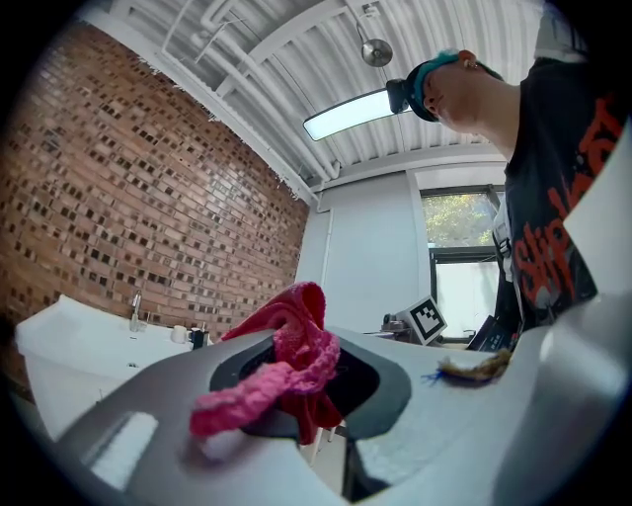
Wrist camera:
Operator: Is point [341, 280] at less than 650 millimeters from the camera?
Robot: Nope
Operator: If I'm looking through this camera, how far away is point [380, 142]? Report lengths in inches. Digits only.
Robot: 54.3
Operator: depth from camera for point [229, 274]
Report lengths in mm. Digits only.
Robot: 1075
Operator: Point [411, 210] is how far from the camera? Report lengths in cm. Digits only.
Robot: 128.2
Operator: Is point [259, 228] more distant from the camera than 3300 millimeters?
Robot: Nope
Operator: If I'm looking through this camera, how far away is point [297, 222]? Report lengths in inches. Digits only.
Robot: 71.7
